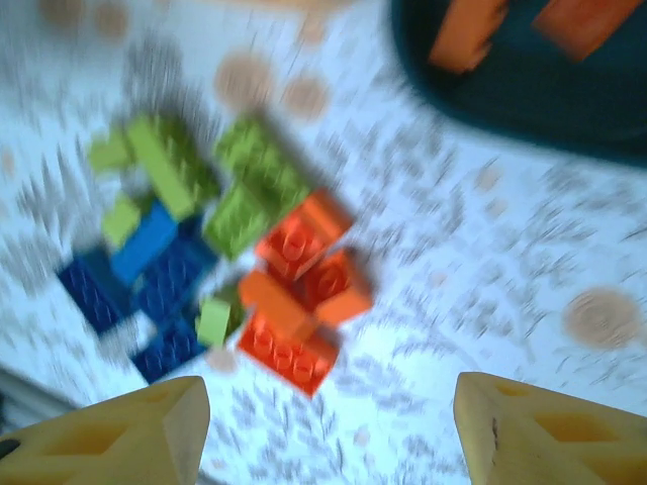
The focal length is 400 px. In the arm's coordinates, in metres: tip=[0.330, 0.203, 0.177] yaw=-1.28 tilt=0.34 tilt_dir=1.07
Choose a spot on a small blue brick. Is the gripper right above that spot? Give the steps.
Small blue brick: pixel (156, 231)
Going straight down, the gripper lands at: (391, 247)
Gap right in the picture ≈ -0.148 m
Gap up in the picture ≈ 0.013 m
Picture right, in the arm's axes = (cos(yaw), sin(yaw)) = (cos(-1.28), sin(-1.28)) = (0.287, -0.958)
Picture up, in the arm's axes = (-sin(yaw), cos(yaw)) = (0.958, 0.287)
Move = gap right × picture right + gap up × picture up = -0.148 × (0.287, -0.958) + 0.013 × (0.958, 0.287) = (-0.030, 0.146) m
New position = tip + move = (0.330, 0.203) + (-0.030, 0.146) = (0.300, 0.349) m
Length of the move = √((-0.030)² + 0.146²) = 0.149 m
Lined up (within 0.02 m)? 0.149 ≥ 0.02, so no
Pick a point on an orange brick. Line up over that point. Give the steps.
Orange brick: pixel (336, 288)
Going straight down, the gripper lands at: (391, 247)
Gap right in the picture ≈ -0.030 m
Gap up in the picture ≈ -0.021 m
Picture right, in the arm's axes = (cos(yaw), sin(yaw)) = (cos(-1.28), sin(-1.28)) = (0.287, -0.958)
Picture up, in the arm's axes = (-sin(yaw), cos(yaw)) = (0.958, 0.287)
Move = gap right × picture right + gap up × picture up = -0.030 × (0.287, -0.958) + (-0.021) × (0.958, 0.287) = (-0.029, 0.023) m
New position = tip + move = (0.330, 0.203) + (-0.029, 0.023) = (0.301, 0.226) m
Length of the move = √((-0.029)² + 0.023²) = 0.037 m
Already lined up (within 0.02 m)? 0.037 ≥ 0.02, so no
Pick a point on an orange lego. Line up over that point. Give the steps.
Orange lego: pixel (470, 22)
Going straight down, the gripper lands at: (391, 247)
Gap right in the picture ≈ 0.039 m
Gap up in the picture ≈ 0.118 m
Picture right, in the arm's axes = (cos(yaw), sin(yaw)) = (cos(-1.28), sin(-1.28)) = (0.287, -0.958)
Picture up, in the arm's axes = (-sin(yaw), cos(yaw)) = (0.958, 0.287)
Move = gap right × picture right + gap up × picture up = 0.039 × (0.287, -0.958) + 0.118 × (0.958, 0.287) = (0.124, -0.003) m
New position = tip + move = (0.330, 0.203) + (0.124, -0.003) = (0.454, 0.200) m
Length of the move = √(0.124² + (-0.003)²) = 0.124 m
Already lined up (within 0.02 m)? 0.124 ≥ 0.02, so no
